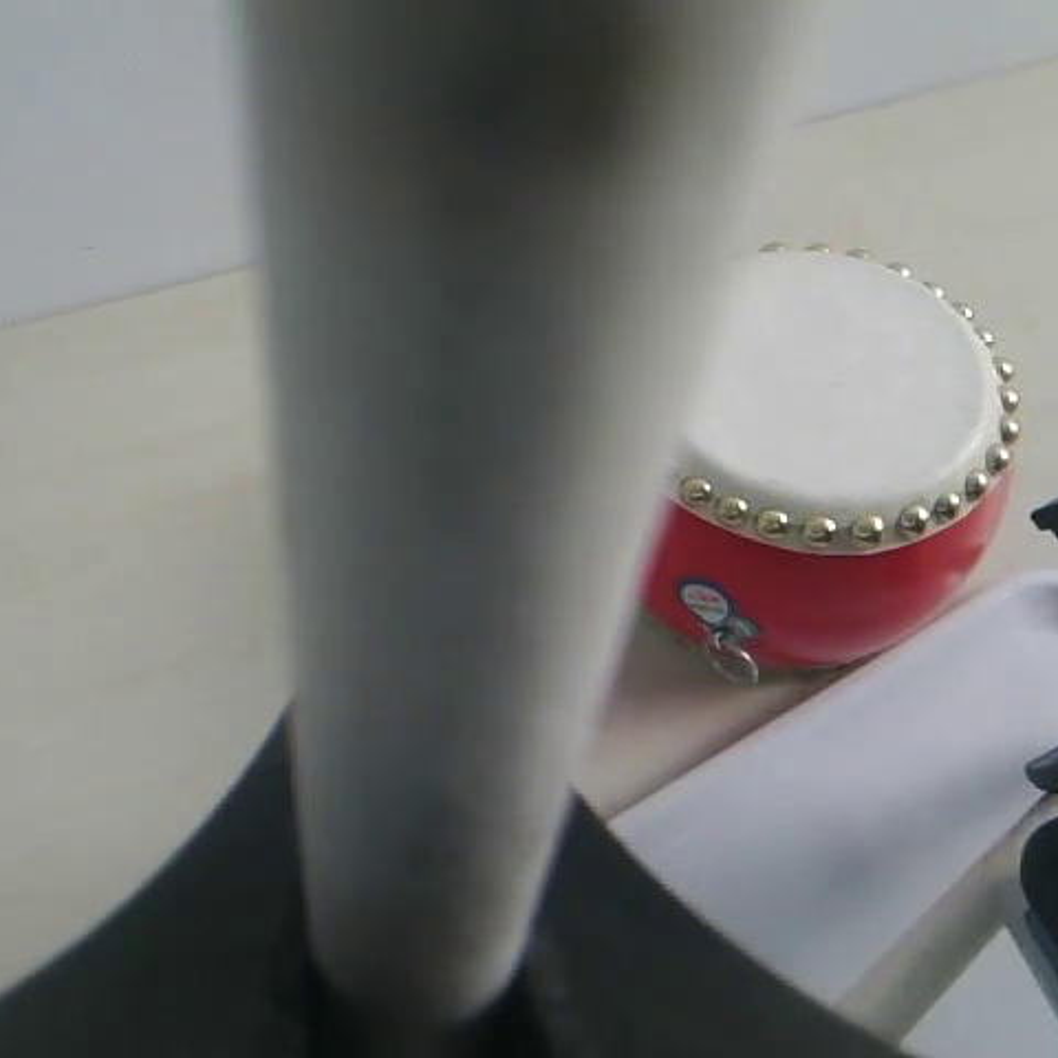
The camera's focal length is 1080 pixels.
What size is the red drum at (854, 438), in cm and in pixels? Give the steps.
Actual size ~ 14.5 cm
Edge pixels: (777, 666), (911, 274)
Size in the image = sqrt((911 - 777)**2 + (666 - 274)**2) = 414 px
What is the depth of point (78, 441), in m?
0.526
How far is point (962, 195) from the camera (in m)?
0.563
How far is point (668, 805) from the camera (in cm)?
39.4
